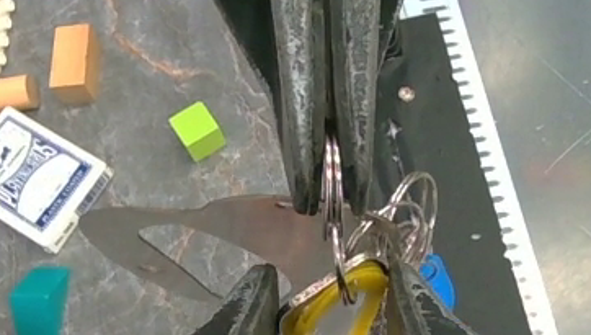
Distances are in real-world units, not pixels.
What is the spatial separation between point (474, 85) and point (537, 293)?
0.148 meters

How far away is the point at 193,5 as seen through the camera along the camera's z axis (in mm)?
535

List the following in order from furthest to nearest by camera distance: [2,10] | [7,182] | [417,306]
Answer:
1. [2,10]
2. [7,182]
3. [417,306]

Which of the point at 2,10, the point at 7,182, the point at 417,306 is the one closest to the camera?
the point at 417,306

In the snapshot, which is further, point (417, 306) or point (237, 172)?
point (237, 172)

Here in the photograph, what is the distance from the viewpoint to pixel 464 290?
1.381ft

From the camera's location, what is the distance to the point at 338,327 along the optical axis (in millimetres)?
150

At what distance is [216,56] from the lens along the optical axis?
20.22 inches

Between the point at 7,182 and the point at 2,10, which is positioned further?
the point at 2,10

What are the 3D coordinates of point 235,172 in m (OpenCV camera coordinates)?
(-0.039, 0.003, 0.474)

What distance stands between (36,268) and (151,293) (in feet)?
0.254

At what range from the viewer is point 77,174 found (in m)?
0.466

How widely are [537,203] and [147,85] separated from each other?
0.917ft

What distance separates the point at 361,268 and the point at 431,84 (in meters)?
0.358

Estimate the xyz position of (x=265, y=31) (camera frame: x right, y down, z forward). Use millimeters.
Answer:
(-6, -29, 152)

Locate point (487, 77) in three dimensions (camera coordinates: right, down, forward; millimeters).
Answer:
(132, -62, 480)

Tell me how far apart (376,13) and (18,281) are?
402 millimetres

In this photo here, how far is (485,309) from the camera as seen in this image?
1.359ft

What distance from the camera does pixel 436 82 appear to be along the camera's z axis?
0.481 meters

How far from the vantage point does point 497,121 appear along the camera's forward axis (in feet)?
1.528

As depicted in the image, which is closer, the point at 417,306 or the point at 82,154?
the point at 417,306

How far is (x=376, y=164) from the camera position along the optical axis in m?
0.462

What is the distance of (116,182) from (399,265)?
0.372 m
